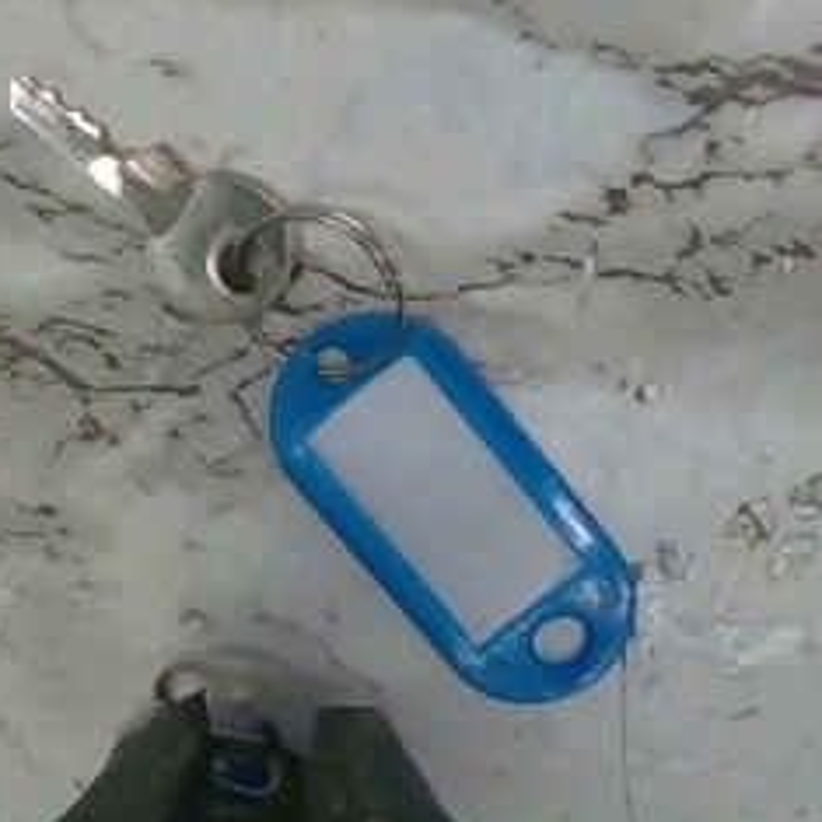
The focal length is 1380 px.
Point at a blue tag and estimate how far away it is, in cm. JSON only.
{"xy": [393, 431], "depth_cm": 14.3}
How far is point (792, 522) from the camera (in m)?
0.146
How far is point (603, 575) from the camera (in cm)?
14.7
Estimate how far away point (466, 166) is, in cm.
13.5
